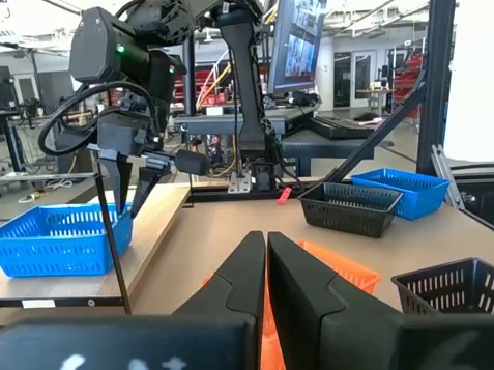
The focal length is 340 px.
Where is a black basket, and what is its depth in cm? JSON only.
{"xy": [348, 208], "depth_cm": 57.3}
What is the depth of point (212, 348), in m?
0.04
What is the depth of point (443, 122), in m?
0.72
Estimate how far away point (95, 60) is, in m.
0.33
